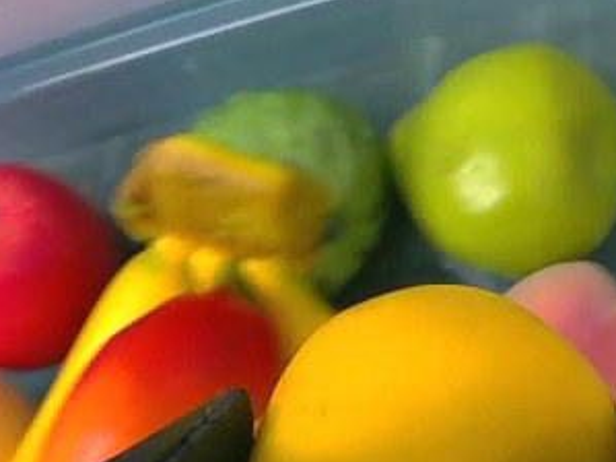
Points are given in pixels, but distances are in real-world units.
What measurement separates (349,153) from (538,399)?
182 mm

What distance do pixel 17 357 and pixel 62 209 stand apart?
0.06 meters

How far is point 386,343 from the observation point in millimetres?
125

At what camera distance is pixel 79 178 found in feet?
1.24

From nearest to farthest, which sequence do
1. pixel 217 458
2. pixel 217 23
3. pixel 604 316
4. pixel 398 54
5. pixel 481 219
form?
pixel 217 458
pixel 604 316
pixel 481 219
pixel 217 23
pixel 398 54

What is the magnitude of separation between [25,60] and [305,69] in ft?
0.32

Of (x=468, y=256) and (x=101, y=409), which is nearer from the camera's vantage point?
(x=101, y=409)

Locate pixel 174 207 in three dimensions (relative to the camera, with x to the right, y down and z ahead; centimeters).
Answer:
(-3.5, -0.6, 23.3)

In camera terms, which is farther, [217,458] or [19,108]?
[19,108]

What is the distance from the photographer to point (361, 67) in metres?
0.33

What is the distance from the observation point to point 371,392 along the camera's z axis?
0.389ft

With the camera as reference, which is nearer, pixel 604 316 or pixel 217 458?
pixel 217 458

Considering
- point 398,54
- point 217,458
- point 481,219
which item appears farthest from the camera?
point 398,54

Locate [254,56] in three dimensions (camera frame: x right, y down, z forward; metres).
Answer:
(-0.018, -0.062, 0.305)

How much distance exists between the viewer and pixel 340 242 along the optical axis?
28.0 cm

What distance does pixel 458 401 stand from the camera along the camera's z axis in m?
0.11

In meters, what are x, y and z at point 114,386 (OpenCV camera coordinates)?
(-0.050, 0.041, 0.222)

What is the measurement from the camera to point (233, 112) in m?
0.29

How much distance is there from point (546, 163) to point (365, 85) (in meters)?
0.12

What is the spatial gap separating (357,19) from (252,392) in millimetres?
135

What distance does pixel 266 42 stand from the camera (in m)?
0.29

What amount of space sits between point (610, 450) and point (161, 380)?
0.13 metres

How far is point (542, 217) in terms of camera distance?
233 millimetres
